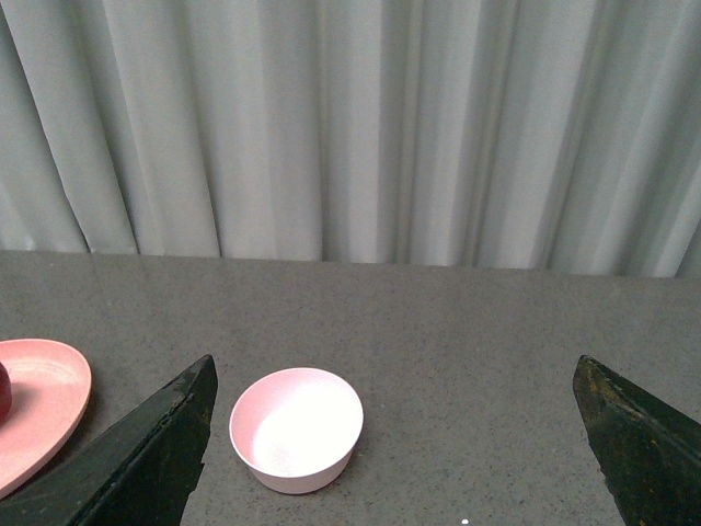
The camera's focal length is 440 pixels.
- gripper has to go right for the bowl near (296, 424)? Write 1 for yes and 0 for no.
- 0
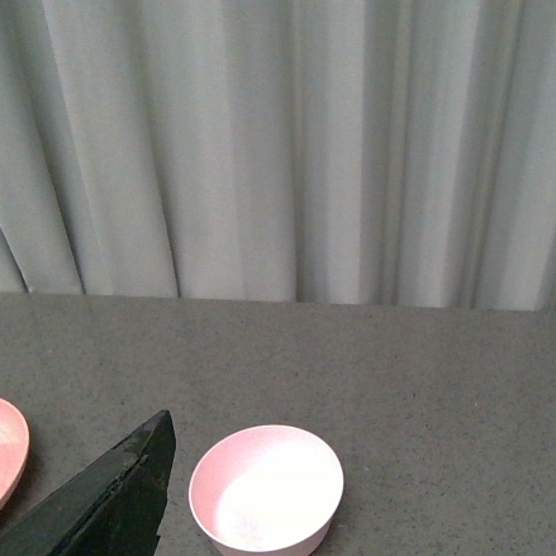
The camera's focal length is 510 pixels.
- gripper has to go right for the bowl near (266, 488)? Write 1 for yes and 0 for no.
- 0
